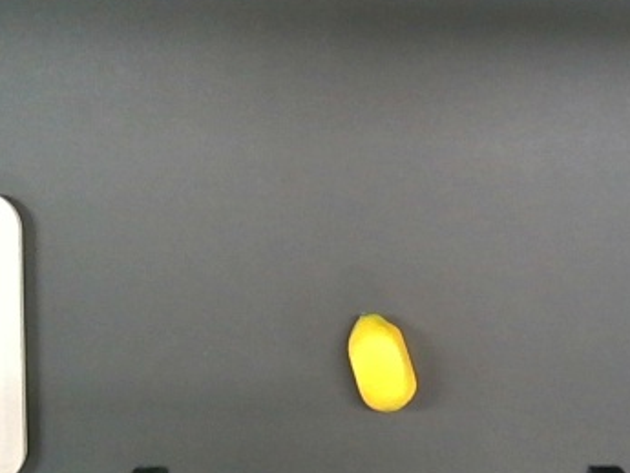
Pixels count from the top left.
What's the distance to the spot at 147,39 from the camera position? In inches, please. 23.3 in.
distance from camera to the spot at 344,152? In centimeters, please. 58.0 cm.
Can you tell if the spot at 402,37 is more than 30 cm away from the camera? Yep.
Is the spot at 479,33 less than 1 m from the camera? Yep.
